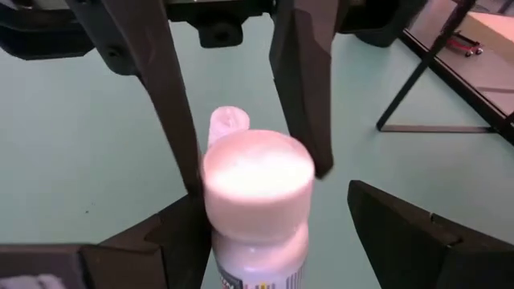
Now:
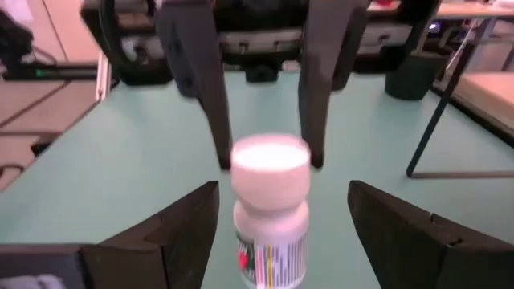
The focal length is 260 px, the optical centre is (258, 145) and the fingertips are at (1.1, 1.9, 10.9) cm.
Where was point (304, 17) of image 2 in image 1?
out of view
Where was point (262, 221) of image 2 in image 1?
[252, 253]
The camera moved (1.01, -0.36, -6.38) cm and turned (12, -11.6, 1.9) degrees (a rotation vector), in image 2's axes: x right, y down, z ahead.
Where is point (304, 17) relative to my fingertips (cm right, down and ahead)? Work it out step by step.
Match in image 1: out of view, so can't triangulate
Estimated depth: about 13.9 cm
Right of the camera = (x - centre x) * depth / focal length = (304 - 258) * 13.9 / 260 = 2.5 cm
Down from the camera = (y - centre y) * depth / focal length = (17 - 145) * 13.9 / 260 = -6.8 cm
Offset = (right, down, depth) - fingertips = (2.5, -6.8, 13.9) - (1.1, 1.9, 10.9) = (1.4, -8.7, 3.0) cm
Would closing now pinch that exact spot? no
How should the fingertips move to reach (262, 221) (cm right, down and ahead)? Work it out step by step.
Match in image 1: (252, 253)
Lens distortion: small
Corrected for the turn = (252, 253) rotated by (-12, 11.6, -1.9) degrees = (313, 326)
Disparity in y = 326 - 221 = 105 px
Pixels from centre = 326 - 145 = 181 px
Depth = (focal length * move down - pixels from centre * move ahead) / disparity = (260 * (-0.36) - 181 * (-6.38)) / 105 = (-93.6 - (-1154.78)) / 105 = 1061.18 / 105 = 10.1 cm
Right of the camera = (x - centre x) * depth / focal length = (262 - 258) * 10.1 / 260 = 0.2 cm
Down from the camera = (y - centre y) * depth / focal length = (221 - 145) * 10.1 / 260 = 3.0 cm
Offset = (right, down, depth) - fingertips = (0.2, 3.0, 10.1) - (1.1, 1.9, 10.9) = (-0.9, 1.1, -0.8) cm
Would closing now pinch that exact spot? yes
